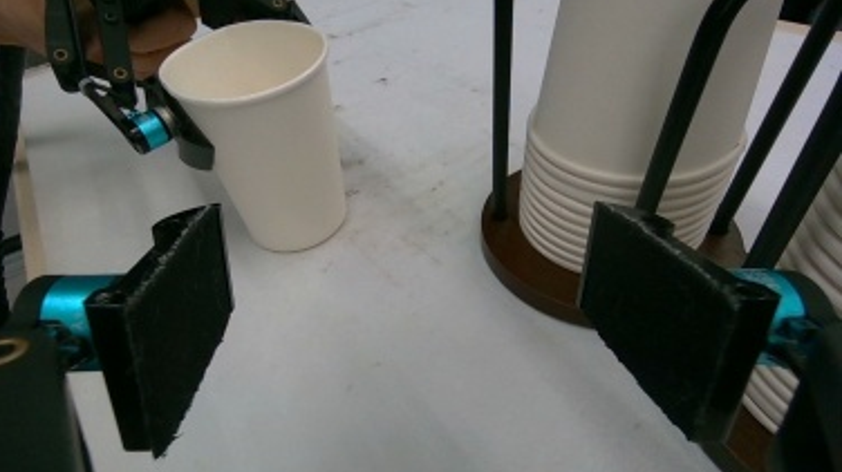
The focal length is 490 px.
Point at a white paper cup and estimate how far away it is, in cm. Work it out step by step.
Pixel: (242, 77)
Edges: (224, 27), (339, 224)
Apparent span = √((339 - 224)² + (224 - 27)²) = 228 px
Real span ≈ 10.8 cm
Depth = focal length · real span / apparent span = 490 · 10.8 / 228 = 23.2 cm
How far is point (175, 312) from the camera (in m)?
0.084
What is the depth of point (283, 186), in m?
0.217
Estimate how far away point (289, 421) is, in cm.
18.1
